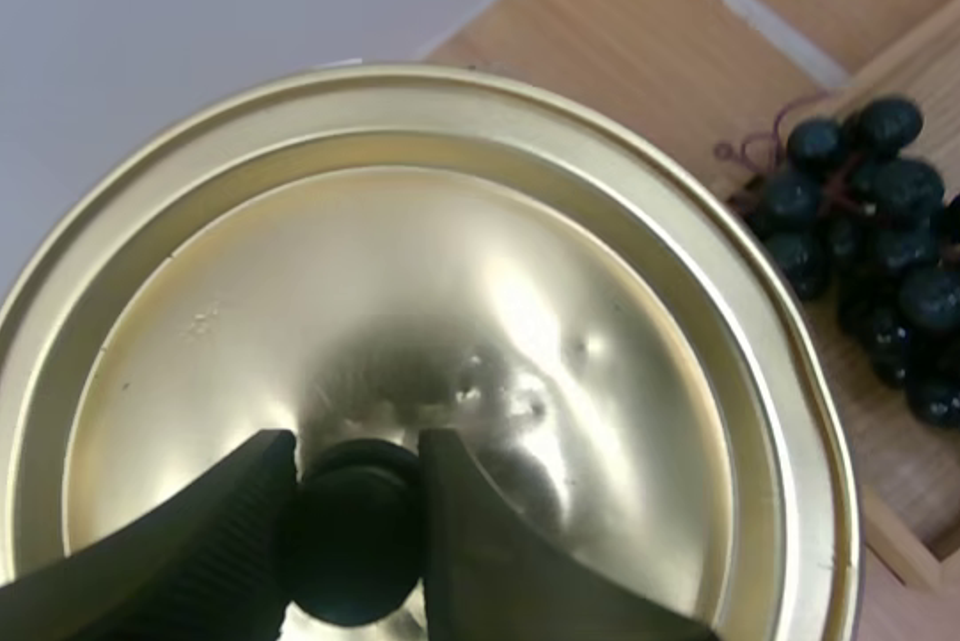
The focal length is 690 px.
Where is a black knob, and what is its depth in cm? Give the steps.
Pixel: (357, 542)
Endpoints: (352, 441), (352, 625)
Size in the image = 625 − 441 = 184 px
True size ≈ 3.1 cm
Distance = focal length × true size / size in the image = 690 × 3.1 / 184 = 11.6 cm
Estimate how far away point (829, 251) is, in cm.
25.4
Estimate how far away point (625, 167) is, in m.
0.130
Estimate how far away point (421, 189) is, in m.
0.142
